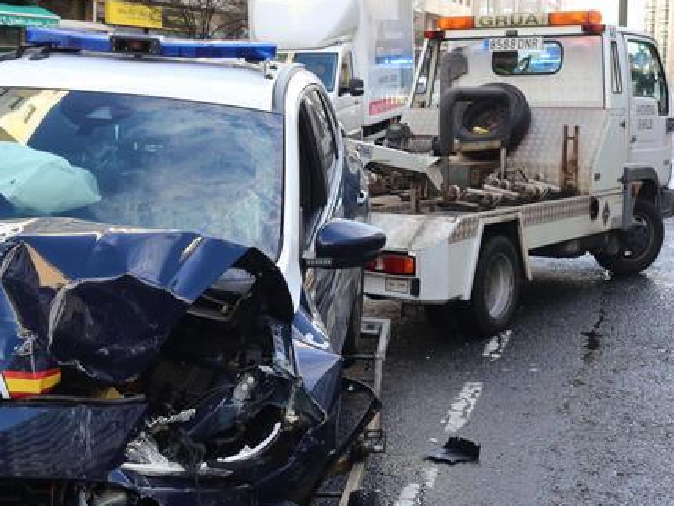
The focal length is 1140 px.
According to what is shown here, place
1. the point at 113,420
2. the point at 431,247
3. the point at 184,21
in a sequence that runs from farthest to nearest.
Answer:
1. the point at 184,21
2. the point at 431,247
3. the point at 113,420

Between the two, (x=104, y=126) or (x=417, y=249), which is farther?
(x=417, y=249)

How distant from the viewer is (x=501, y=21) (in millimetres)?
10344

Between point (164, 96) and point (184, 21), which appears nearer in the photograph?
point (164, 96)

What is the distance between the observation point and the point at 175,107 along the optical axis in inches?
175

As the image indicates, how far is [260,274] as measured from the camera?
3.22 meters

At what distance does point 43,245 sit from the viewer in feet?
9.53

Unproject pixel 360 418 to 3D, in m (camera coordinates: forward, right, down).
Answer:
(3.97, 0.08, 0.58)

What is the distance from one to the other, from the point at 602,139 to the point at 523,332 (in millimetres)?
2021

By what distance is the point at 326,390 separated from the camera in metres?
3.38

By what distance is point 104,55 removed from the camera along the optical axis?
4911mm

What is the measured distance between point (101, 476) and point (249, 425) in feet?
1.91

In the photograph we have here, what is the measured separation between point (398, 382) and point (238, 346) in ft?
13.2

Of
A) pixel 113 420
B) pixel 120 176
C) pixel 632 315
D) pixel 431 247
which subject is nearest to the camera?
pixel 113 420

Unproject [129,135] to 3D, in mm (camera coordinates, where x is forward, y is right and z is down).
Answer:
(4287, -790, -446)

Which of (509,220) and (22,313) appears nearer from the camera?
(22,313)

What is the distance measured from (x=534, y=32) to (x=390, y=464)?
5.58 metres

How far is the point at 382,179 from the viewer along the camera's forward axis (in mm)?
9302

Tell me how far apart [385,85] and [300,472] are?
793 inches

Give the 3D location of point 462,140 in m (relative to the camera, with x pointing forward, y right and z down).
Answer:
(9.61, 1.04, -0.94)

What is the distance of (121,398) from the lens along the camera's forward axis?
2.70 m

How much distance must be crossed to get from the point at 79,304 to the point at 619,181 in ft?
26.4

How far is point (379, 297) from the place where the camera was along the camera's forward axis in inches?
306
